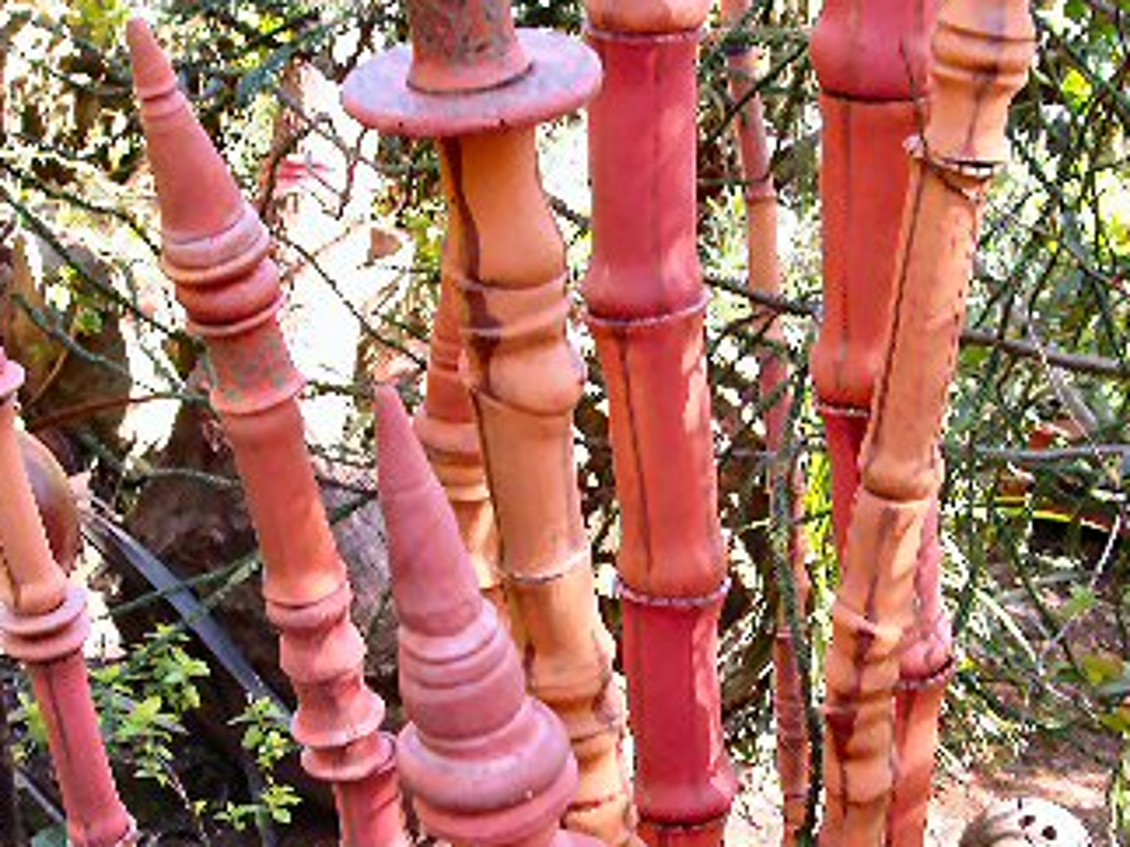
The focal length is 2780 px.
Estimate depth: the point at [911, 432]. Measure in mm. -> 2407
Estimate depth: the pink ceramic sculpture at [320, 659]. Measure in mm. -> 2577
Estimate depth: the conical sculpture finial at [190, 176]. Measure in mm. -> 2216
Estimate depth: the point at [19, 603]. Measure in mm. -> 2661
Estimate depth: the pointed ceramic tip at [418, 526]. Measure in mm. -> 1837
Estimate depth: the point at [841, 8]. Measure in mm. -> 2364
